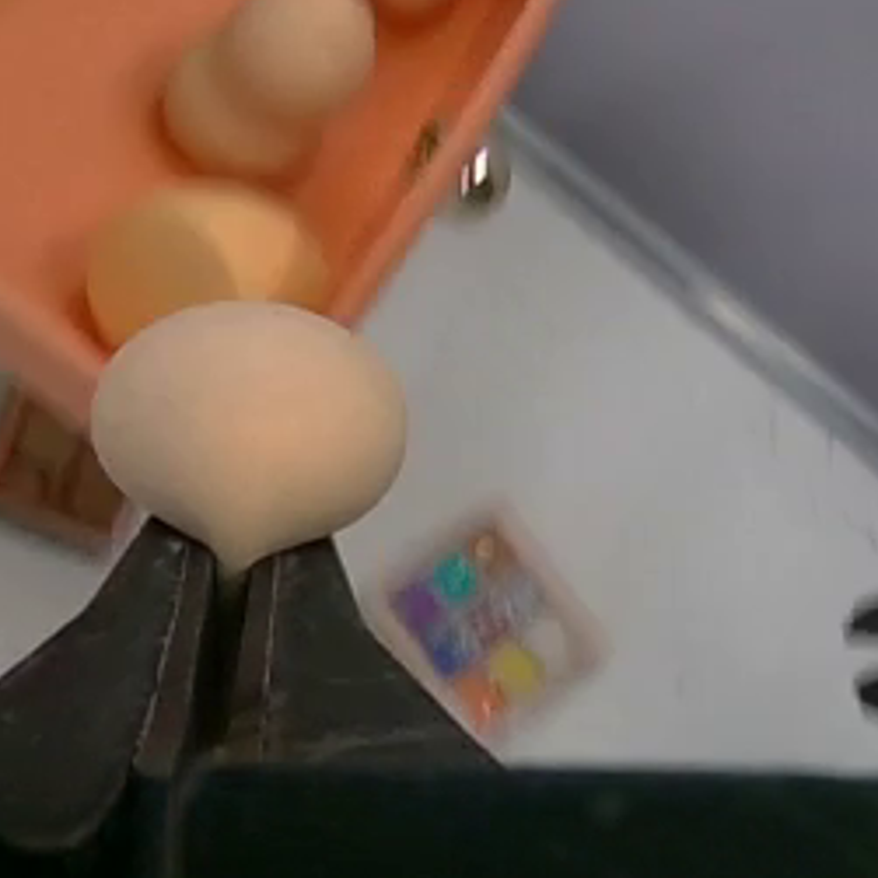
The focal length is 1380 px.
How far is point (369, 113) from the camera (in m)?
0.350
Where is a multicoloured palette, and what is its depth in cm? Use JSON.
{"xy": [480, 613], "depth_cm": 49.9}
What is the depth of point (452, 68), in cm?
36.1
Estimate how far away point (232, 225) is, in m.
0.271
